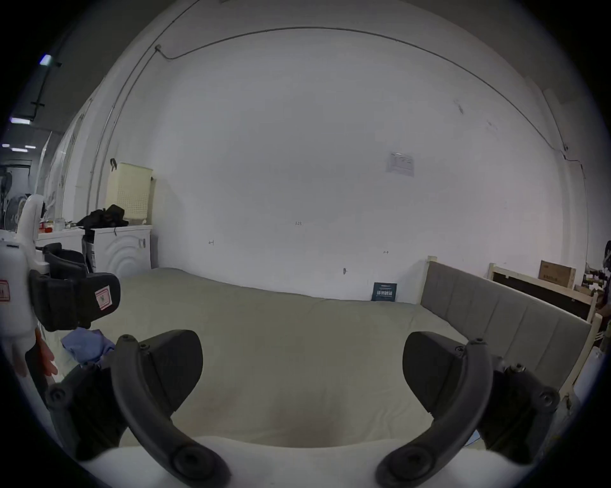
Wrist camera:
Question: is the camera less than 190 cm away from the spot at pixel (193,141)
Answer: yes

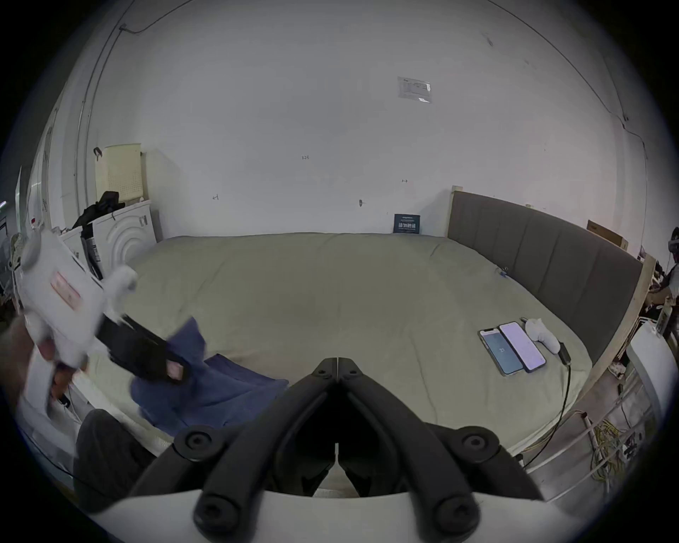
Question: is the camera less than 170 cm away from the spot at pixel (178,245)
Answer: yes

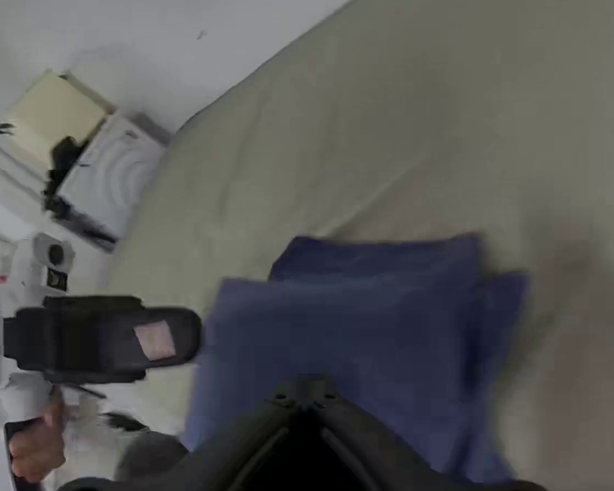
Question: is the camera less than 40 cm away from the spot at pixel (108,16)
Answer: no

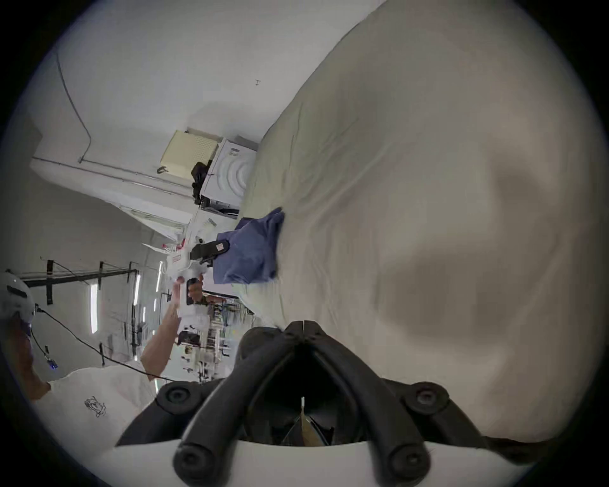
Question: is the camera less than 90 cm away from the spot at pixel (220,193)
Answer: no

